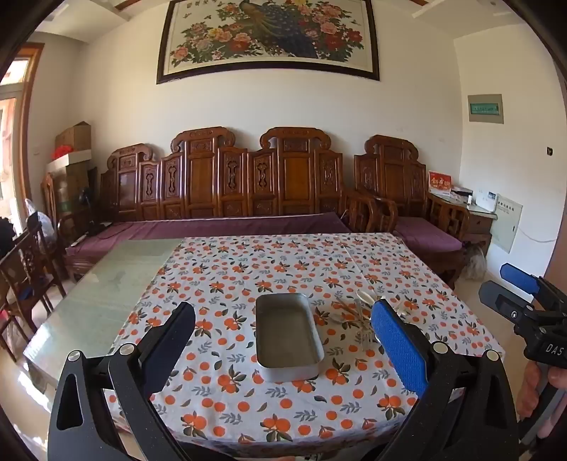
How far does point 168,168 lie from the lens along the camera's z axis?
4.788 feet

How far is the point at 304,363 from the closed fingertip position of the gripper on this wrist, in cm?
32.9

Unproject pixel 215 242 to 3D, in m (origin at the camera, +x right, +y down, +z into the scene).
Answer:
(-0.282, 0.004, 0.886)

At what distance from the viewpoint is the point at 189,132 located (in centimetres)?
138.7

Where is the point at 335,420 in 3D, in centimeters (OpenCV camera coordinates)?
(8.6, 29.8, 26.4)

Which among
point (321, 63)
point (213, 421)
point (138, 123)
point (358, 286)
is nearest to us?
point (213, 421)

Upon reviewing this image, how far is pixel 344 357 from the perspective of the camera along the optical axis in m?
0.392

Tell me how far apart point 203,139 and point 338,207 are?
1.127 metres

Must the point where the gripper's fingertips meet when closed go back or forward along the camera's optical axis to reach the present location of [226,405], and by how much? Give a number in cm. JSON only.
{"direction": "forward", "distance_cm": 16.1}

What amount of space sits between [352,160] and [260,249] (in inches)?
46.26

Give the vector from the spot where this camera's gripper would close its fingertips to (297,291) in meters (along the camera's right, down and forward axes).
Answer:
(0.041, 0.106, 0.473)

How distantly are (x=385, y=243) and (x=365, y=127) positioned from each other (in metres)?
1.099

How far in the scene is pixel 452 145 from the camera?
149.7 centimetres

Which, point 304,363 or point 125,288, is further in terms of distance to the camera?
point 125,288

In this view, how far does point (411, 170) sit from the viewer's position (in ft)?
5.022

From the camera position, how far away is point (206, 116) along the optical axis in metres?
1.387

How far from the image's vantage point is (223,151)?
1.457 meters

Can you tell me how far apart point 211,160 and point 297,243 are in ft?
3.336

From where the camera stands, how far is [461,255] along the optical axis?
43.88 inches

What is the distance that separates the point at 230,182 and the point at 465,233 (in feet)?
5.713

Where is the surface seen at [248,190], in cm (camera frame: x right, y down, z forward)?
(-24.5, -36.1, 152.3)

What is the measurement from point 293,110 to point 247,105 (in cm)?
34.5

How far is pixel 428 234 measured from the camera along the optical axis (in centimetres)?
120.2

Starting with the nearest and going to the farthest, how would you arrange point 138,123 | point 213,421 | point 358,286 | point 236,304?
point 213,421
point 236,304
point 358,286
point 138,123

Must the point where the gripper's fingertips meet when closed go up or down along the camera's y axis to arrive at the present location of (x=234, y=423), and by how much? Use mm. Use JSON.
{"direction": "down", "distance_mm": 264}

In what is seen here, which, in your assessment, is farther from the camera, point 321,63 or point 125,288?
point 321,63

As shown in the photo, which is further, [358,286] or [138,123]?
[138,123]
